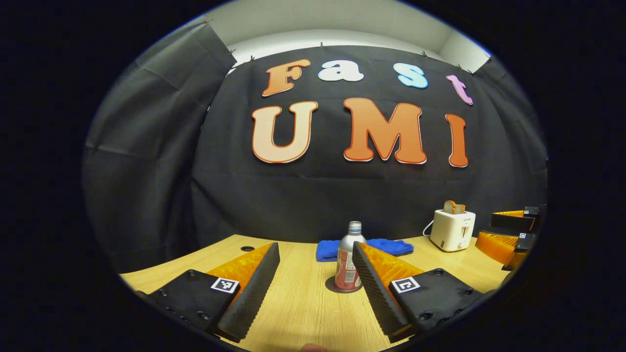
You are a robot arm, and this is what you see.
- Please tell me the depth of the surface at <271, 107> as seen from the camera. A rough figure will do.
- approximately 67 centimetres
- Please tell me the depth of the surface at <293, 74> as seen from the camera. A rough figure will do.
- approximately 70 centimetres
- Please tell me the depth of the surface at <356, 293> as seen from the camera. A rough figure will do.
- approximately 26 centimetres
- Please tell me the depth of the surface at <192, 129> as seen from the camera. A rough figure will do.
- approximately 63 centimetres
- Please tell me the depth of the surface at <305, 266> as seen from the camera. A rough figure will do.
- approximately 41 centimetres
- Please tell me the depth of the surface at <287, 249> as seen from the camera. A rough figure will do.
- approximately 54 centimetres
